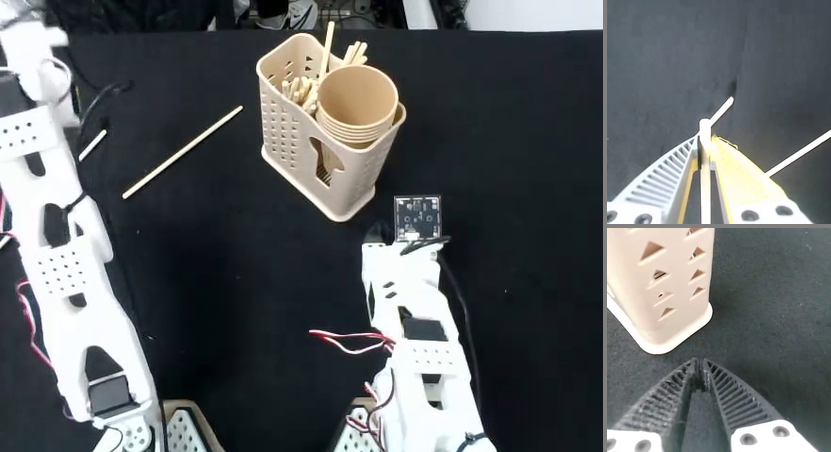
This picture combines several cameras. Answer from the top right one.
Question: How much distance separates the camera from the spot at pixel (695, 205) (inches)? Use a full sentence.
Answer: The distance from the camera to the spot at pixel (695, 205) is 9.5 inches.

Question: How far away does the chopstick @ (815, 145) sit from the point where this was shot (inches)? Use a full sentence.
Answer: The chopstick @ (815, 145) sits 9.5 inches from the camera.

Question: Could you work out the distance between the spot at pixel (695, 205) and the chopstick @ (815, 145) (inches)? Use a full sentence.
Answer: A straight line from the spot at pixel (695, 205) to the chopstick @ (815, 145) would be 5.9 inches long.

